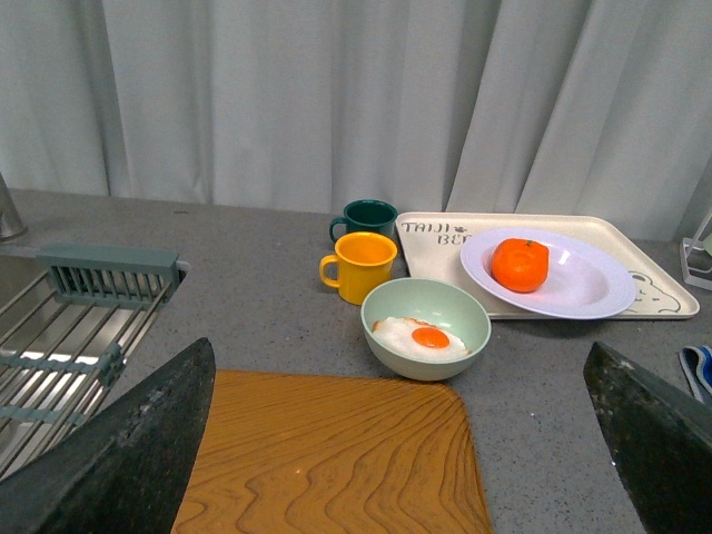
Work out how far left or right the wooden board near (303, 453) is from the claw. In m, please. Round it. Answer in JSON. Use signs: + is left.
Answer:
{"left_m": 0.05}
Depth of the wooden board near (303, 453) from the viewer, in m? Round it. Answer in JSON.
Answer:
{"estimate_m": 0.37}
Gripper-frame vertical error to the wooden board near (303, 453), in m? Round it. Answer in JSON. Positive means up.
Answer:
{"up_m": -0.25}
